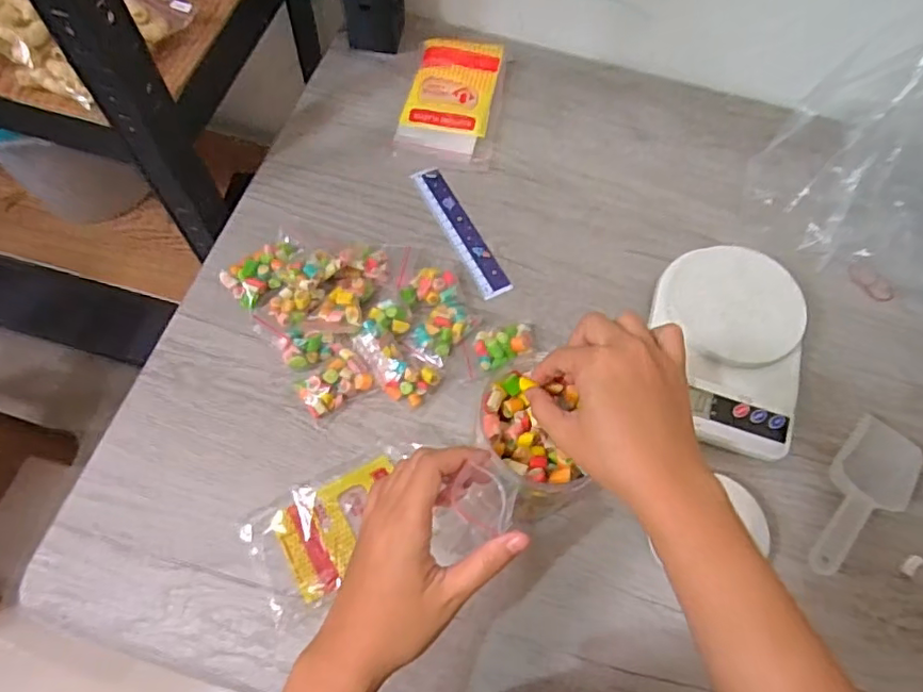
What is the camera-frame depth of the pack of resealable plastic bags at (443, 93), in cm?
62.3
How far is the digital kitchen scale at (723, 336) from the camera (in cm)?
51.3
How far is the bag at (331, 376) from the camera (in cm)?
49.3
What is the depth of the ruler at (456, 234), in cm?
57.3
